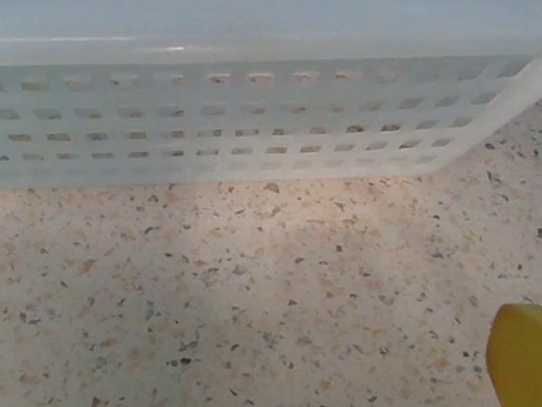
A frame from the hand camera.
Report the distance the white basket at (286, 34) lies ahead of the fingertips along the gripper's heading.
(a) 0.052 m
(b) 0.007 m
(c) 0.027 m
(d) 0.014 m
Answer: c
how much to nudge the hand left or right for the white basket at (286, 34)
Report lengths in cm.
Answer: 1.3 cm to the right
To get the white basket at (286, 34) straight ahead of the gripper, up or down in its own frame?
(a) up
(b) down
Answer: a
